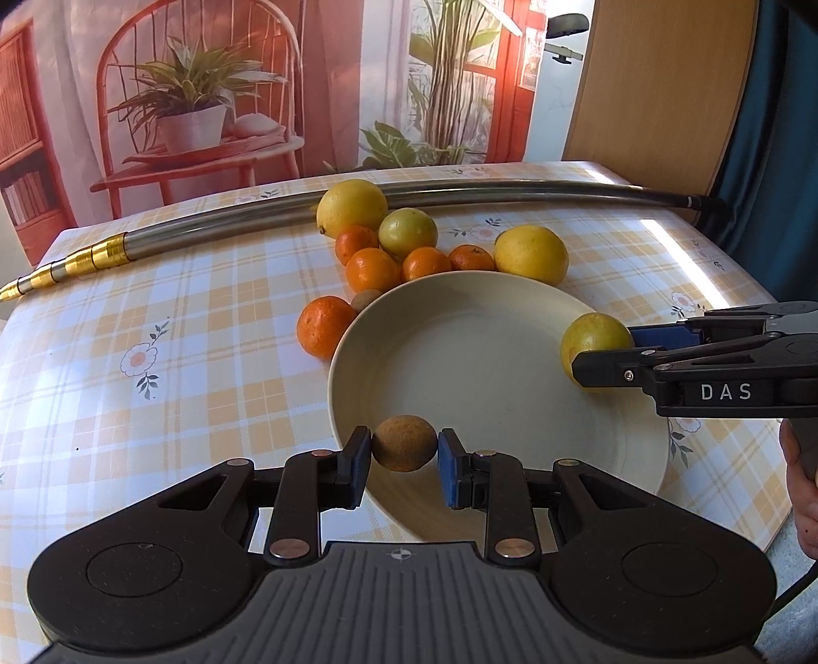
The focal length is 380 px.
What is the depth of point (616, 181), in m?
0.53
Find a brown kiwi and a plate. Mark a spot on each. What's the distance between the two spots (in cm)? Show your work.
Brown kiwi: at (404, 441), depth ~ 14.4 cm
Plate: at (461, 351), depth ~ 23.9 cm
Gap in the image plane ~ 4.9 cm
Depth gap = 23.9 - 14.4 = 9.5 cm
Distance = sqrt(gap in the image plane**2 + depth gap**2) = sqrt(4.9**2 + 9.5**2) = 10.7 cm
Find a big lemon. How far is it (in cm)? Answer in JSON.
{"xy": [532, 252], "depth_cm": 25.8}
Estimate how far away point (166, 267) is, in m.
0.29
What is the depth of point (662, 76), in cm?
43.4
